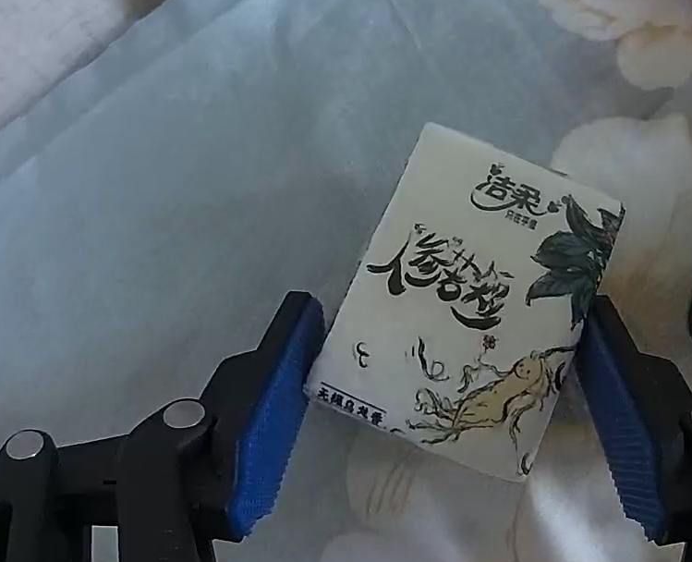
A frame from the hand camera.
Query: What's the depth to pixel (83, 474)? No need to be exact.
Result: 8 cm.
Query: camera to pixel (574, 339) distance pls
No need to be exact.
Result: 11 cm.
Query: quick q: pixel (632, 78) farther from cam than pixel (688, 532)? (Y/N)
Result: Y.
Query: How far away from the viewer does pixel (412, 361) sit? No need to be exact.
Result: 11 cm.
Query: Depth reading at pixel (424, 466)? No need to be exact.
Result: 16 cm.
